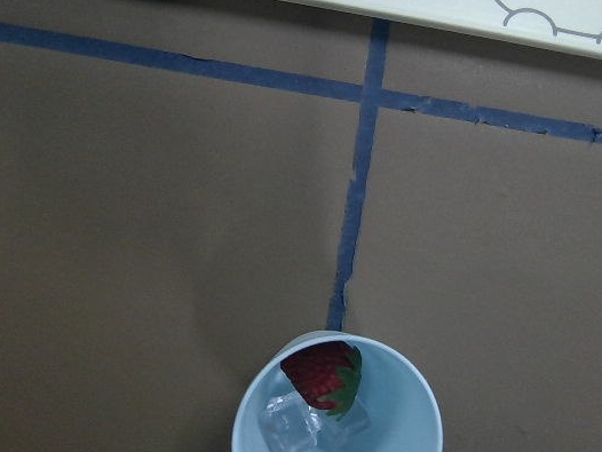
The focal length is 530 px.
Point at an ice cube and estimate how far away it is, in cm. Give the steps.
Position in the image: (287, 421)
Endpoints: (276, 397), (302, 450)
Apparent size = sqrt((302 - 276)^2 + (450 - 397)^2) = 59 px
True size ≈ 2.8 cm
Depth = focal length * true size / apparent size = 530 * 2.8 / 59 = 25.2 cm
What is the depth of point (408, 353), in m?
0.280
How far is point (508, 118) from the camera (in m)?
0.293
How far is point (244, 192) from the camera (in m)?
0.279
